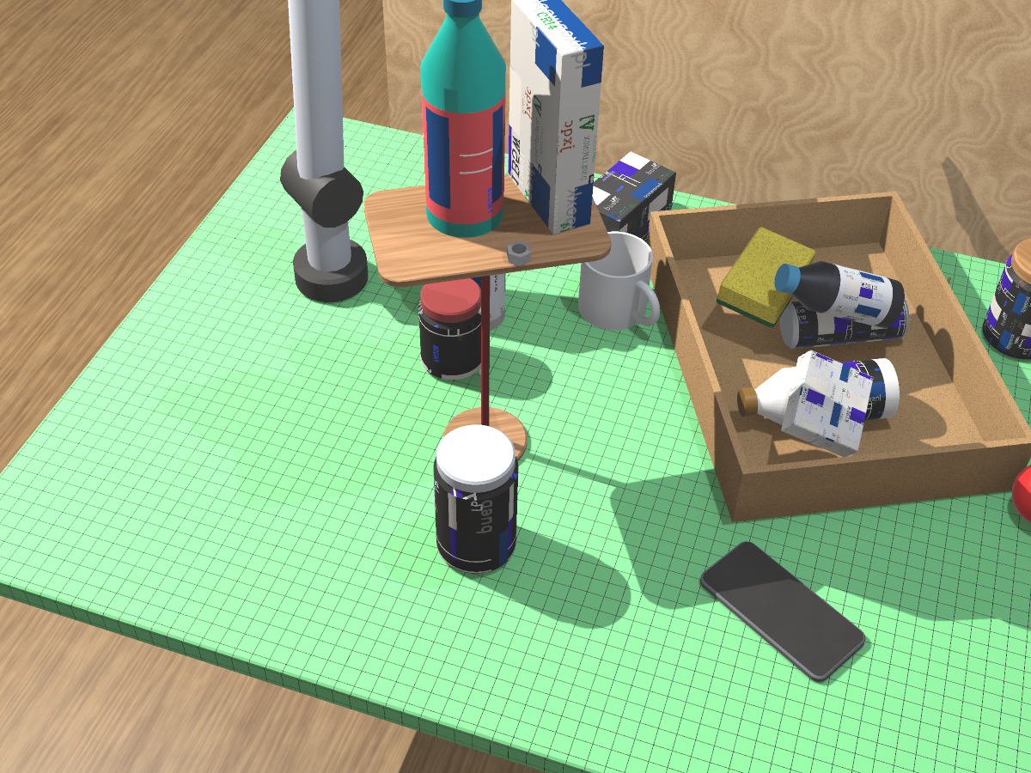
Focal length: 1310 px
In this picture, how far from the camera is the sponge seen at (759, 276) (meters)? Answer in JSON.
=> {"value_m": 1.44}
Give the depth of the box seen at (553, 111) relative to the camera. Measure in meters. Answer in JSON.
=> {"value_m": 1.07}
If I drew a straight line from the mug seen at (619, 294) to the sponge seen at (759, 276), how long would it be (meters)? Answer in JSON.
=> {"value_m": 0.15}
